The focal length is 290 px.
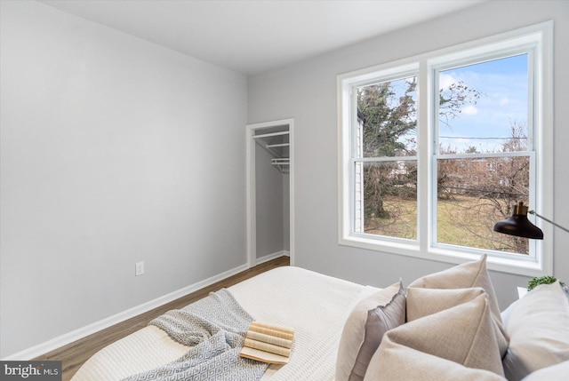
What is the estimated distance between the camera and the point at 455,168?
258cm

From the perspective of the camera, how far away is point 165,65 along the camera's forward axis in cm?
299

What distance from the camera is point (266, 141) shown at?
431 cm

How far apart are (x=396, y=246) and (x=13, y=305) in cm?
315

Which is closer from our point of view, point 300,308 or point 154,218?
point 300,308

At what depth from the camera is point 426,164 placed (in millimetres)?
2615

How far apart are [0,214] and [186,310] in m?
1.57

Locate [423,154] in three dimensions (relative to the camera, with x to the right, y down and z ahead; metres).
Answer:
(1.28, -0.33, 2.62)

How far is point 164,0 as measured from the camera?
2180 mm

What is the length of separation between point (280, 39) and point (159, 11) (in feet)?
3.61

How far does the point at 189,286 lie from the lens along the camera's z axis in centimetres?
325

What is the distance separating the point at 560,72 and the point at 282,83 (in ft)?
8.36

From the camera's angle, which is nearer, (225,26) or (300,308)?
(300,308)

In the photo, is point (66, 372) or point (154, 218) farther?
point (154, 218)

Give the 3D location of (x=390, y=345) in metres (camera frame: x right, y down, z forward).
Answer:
(0.29, 0.42, 0.78)

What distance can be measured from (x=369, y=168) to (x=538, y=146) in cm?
138

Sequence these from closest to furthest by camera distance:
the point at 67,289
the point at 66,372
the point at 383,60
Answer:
the point at 66,372
the point at 67,289
the point at 383,60

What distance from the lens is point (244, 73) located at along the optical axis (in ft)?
12.5

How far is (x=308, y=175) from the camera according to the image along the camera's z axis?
337cm

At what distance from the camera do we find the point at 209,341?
1.27m

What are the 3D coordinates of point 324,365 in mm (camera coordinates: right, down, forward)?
(170, 735, 1200)

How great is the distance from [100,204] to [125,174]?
348mm

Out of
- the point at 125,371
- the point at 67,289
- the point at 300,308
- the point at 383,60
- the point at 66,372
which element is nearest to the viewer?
the point at 125,371
